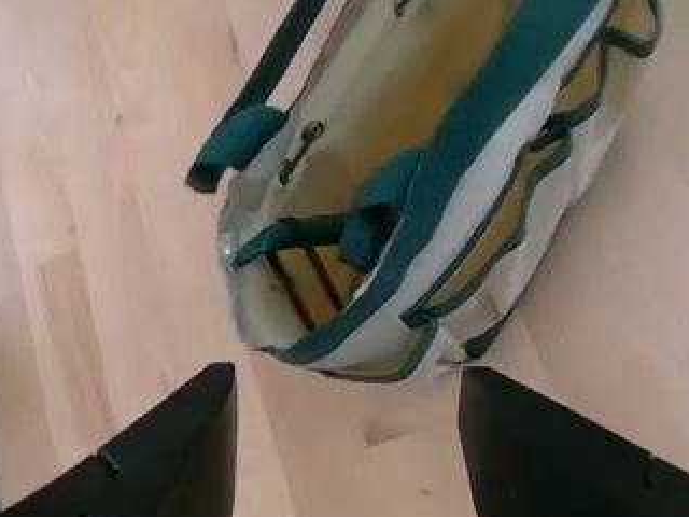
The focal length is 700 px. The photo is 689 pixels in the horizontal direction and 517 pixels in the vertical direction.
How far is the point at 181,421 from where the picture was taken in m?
0.081

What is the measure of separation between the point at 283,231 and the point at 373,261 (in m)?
0.032

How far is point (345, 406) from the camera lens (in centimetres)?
36.0

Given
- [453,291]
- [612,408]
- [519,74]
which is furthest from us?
[612,408]

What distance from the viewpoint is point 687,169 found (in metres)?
0.340

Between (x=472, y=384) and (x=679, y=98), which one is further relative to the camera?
(x=679, y=98)

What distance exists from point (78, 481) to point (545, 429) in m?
0.053

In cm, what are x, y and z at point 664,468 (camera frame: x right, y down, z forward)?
(3.3, 2.2, 7.5)

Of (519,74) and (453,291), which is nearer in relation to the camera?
(519,74)

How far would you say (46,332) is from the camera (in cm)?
42.3

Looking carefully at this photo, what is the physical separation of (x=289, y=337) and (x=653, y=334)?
0.589 ft

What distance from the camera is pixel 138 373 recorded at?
39.8 centimetres

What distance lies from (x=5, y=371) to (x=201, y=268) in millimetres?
149

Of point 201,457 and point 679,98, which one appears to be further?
point 679,98

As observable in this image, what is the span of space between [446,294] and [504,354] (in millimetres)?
96

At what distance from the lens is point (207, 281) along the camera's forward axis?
0.399 meters

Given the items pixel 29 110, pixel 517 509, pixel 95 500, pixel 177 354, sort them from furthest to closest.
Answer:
pixel 29 110 > pixel 177 354 > pixel 517 509 > pixel 95 500

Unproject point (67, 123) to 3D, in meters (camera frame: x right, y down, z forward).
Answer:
(-0.185, -0.090, 0.455)

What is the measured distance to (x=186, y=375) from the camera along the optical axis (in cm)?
38.9

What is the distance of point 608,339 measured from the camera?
332 mm

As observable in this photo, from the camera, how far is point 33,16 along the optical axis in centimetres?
48.7

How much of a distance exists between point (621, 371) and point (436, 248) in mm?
145

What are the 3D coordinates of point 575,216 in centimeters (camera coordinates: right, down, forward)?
(11.1, -2.0, 34.9)
